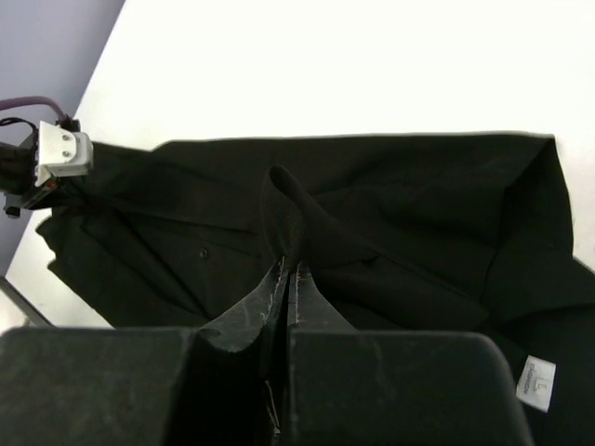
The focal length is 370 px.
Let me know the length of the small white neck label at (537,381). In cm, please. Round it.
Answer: 3 centimeters
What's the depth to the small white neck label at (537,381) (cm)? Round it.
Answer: 25 centimeters
